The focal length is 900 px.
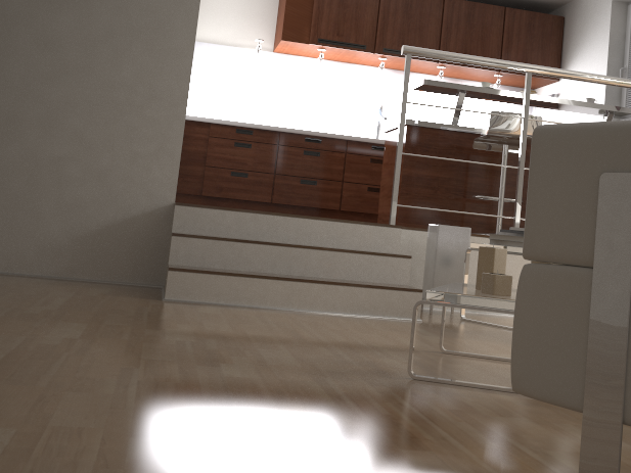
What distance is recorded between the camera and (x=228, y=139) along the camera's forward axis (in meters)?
7.88

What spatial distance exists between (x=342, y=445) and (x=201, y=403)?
0.40 m

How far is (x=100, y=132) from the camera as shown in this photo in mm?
4816

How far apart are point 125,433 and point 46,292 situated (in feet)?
8.22

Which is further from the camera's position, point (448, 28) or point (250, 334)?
point (448, 28)

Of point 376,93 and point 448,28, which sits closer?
point 448,28

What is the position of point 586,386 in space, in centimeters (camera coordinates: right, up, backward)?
(35, -20, -118)

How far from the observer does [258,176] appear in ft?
26.0

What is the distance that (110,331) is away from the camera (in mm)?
2968

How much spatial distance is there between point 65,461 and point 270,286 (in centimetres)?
279

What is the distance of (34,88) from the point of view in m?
4.75

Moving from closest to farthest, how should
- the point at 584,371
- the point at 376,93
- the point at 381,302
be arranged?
the point at 584,371 → the point at 381,302 → the point at 376,93

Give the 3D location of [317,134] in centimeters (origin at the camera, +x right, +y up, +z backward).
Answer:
(2, 91, -798)

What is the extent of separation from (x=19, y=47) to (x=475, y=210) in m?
3.34

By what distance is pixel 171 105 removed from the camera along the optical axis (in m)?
4.87

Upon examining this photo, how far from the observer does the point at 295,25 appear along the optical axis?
7.97 m

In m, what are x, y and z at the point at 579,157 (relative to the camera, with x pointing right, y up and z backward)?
(0.36, 0.11, -1.21)

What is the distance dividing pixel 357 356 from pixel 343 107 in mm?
5985

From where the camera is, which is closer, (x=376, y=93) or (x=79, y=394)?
(x=79, y=394)

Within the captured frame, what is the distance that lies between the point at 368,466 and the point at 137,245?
347 centimetres

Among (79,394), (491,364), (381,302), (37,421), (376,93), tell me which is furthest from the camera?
(376,93)

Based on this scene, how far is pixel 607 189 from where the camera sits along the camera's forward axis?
116 centimetres

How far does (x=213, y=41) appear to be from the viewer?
848cm
